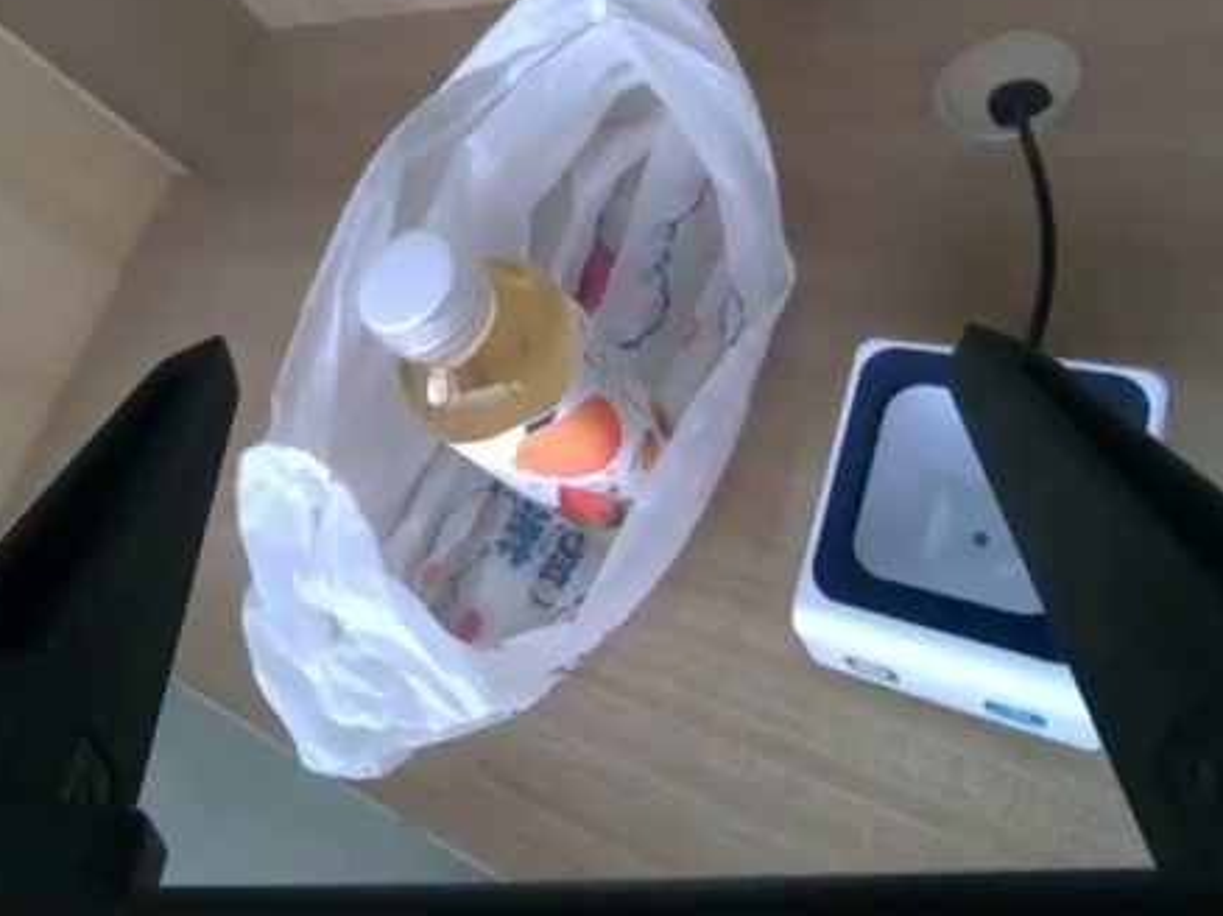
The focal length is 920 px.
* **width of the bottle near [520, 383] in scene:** 6.4 cm
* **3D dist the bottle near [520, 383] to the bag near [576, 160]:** 23.0 cm
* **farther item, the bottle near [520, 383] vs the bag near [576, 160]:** the bag
